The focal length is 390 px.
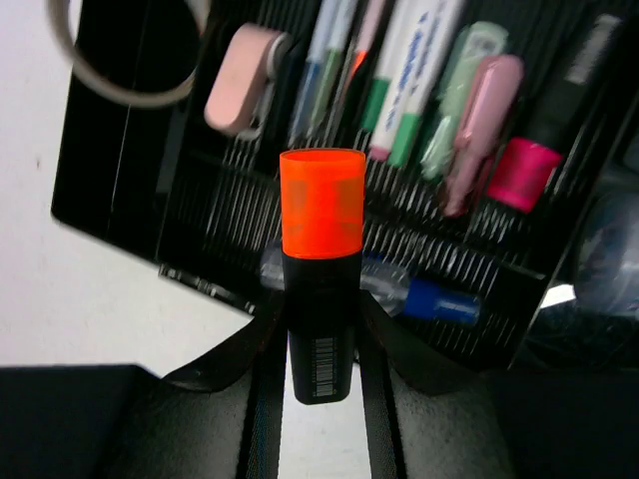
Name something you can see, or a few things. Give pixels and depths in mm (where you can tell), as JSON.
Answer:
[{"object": "soft-looking pink eraser", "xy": [240, 82], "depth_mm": 223}, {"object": "grey tape ring", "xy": [120, 99]}, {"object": "blue-capped pen", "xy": [431, 300], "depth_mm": 219}, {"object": "orange cap", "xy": [320, 249], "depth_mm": 120}, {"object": "pink pen", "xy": [482, 130], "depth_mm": 207}, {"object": "big flat black plastic tray", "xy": [106, 175], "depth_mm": 285}]

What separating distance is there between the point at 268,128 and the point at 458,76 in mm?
115

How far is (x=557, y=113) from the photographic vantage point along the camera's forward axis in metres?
0.20

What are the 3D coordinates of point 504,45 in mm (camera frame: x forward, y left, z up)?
(203, -93, 105)

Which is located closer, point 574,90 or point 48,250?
point 574,90

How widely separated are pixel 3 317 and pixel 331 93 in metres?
0.37

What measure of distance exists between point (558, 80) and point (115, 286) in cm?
34.0

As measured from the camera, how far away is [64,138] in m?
0.25

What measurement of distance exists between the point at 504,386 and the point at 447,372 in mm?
46

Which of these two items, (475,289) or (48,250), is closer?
(475,289)

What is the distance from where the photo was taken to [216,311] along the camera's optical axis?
29.6 centimetres

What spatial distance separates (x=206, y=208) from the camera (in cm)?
27.4

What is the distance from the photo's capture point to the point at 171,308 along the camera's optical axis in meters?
0.31

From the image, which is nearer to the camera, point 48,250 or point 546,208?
point 546,208

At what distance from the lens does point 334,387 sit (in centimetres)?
14.6

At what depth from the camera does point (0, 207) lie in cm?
34.7

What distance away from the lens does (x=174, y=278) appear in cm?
24.4

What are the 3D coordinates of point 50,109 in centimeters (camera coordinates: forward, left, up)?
(31.6, 22.5, 11.1)
